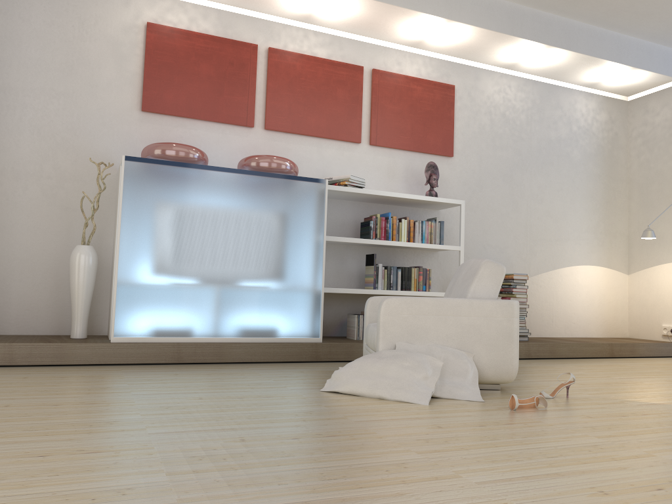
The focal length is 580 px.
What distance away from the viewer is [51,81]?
15.8ft

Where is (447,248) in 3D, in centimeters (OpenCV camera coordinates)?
(110, -4, 573)

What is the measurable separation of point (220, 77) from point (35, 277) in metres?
2.35

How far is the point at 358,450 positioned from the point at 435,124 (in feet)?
15.4

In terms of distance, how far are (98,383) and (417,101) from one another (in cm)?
427

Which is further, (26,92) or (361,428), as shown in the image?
(26,92)

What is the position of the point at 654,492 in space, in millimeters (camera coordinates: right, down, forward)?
(987, 745, 1803)

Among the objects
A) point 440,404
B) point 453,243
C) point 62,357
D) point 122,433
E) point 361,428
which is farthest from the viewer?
point 453,243

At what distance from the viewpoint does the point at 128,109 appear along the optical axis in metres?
5.05

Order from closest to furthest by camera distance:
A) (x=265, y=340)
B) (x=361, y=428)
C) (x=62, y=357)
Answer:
(x=361, y=428) < (x=62, y=357) < (x=265, y=340)

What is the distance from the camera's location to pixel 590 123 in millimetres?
7196

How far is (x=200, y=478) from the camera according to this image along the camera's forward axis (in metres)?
1.78

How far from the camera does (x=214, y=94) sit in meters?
5.31

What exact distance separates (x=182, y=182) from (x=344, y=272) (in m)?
1.94

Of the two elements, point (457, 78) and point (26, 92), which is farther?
point (457, 78)

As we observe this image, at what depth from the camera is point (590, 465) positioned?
207cm

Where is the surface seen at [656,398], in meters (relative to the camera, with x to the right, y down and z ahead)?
(1.99, 0.91, 3.62)

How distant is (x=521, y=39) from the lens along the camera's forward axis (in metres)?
5.93

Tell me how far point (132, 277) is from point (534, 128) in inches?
192

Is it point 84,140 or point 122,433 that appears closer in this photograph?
point 122,433

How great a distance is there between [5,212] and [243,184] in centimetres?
190

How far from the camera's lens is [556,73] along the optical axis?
22.3 feet

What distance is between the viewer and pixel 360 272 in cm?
585
